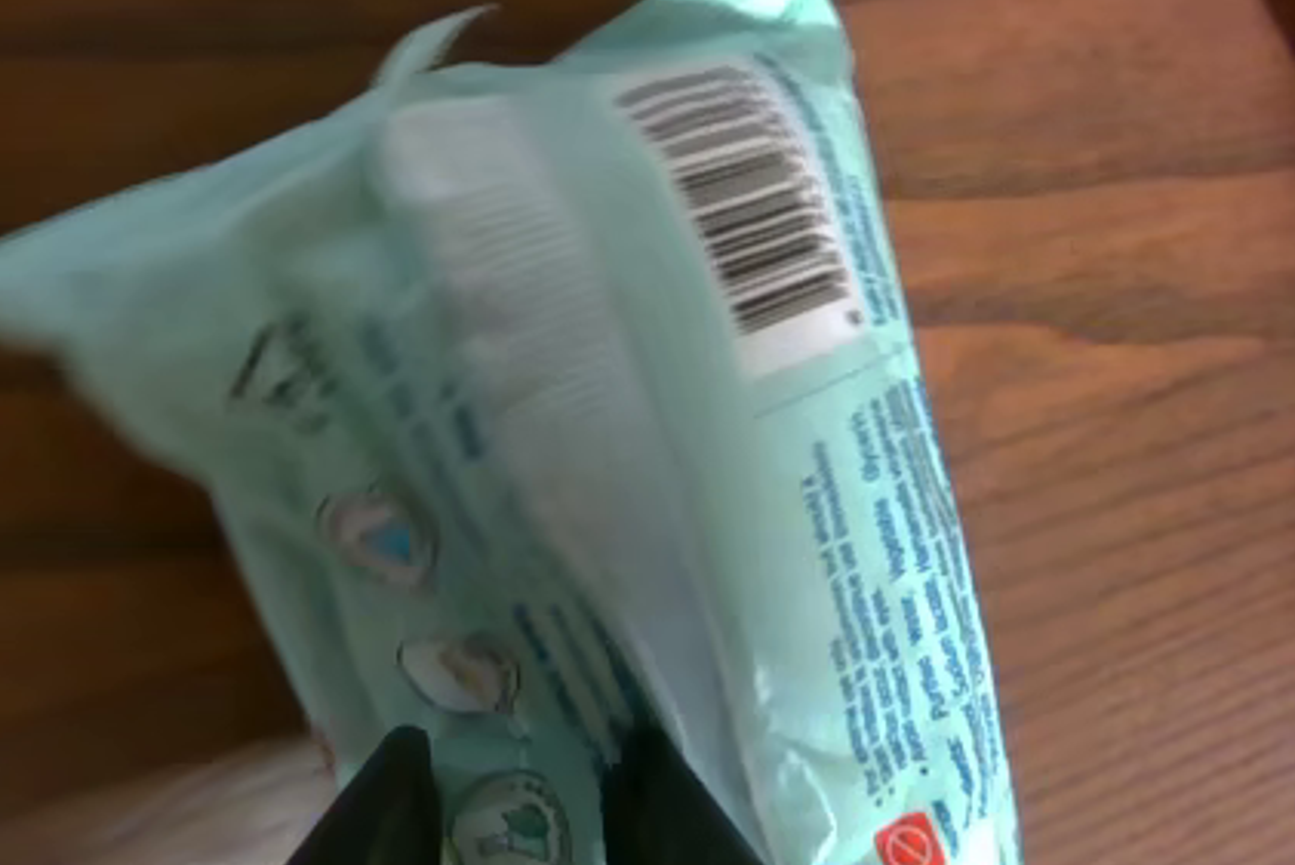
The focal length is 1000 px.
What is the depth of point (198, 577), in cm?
9.9
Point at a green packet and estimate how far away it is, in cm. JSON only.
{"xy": [496, 327], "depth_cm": 7.8}
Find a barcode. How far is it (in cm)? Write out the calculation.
Pixel: (709, 118)
Edge pixels: (686, 72), (822, 351)
Span in pixels = √((822 - 686)² + (351 - 72)²) = 310 px
Physical span ≈ 2.7 cm
Depth = focal length · physical span / span in pixels = 1000 · 2.7 / 310 = 8.7 cm
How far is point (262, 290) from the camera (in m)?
0.08
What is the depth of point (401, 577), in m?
0.09
